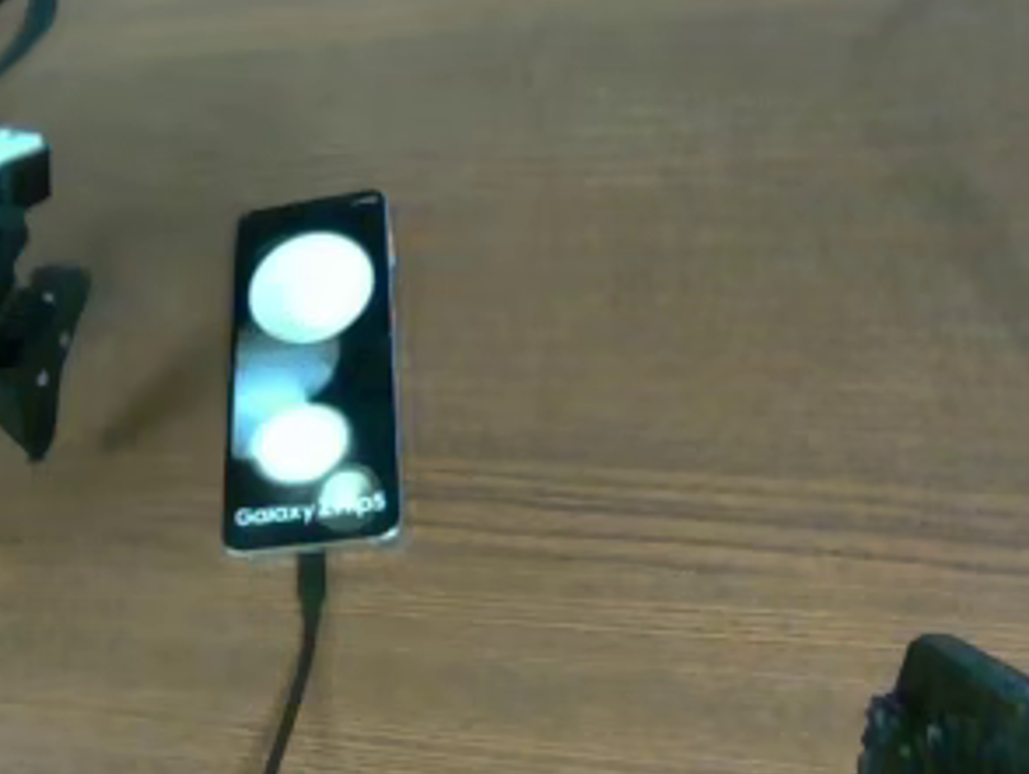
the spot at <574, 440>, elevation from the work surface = 0.0 cm
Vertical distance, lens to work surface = 40.1 cm
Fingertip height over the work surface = 30.7 cm
